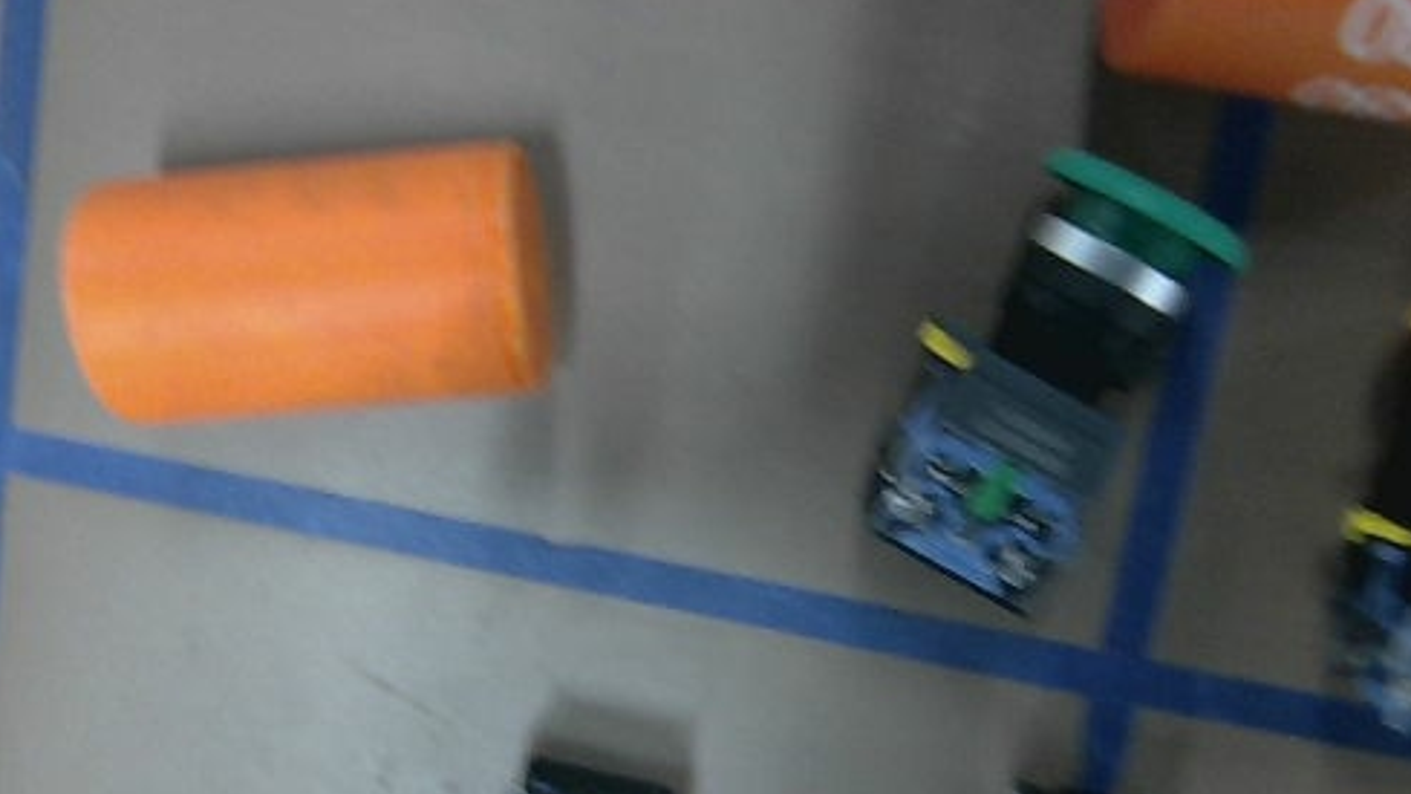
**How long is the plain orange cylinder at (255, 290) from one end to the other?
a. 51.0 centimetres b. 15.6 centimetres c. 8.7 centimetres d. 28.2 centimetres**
c

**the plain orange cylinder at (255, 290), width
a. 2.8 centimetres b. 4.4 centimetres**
b

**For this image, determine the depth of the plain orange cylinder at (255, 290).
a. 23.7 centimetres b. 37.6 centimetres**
a

